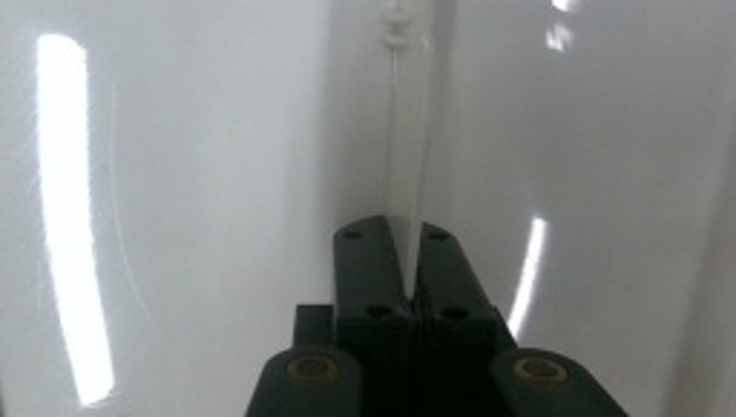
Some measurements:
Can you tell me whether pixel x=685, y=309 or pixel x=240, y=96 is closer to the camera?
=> pixel x=240, y=96
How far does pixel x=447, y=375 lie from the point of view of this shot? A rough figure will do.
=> 8 centimetres
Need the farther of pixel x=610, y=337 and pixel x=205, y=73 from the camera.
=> pixel x=610, y=337
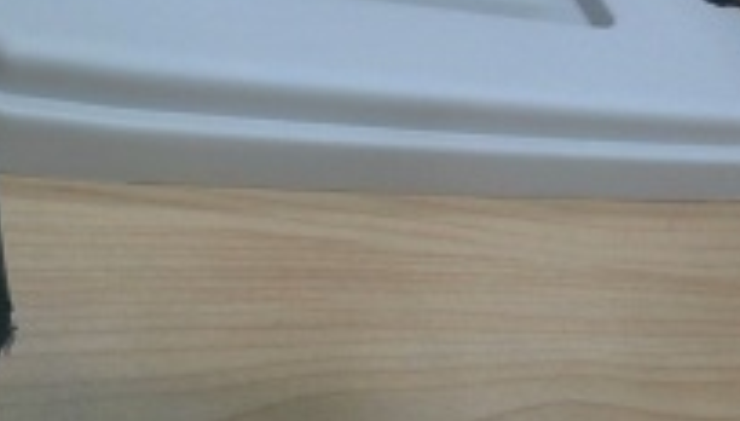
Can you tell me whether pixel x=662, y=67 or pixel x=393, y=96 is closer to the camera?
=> pixel x=393, y=96
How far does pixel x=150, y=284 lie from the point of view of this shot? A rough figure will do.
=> 15 centimetres
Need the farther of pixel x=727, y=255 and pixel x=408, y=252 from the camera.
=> pixel x=727, y=255
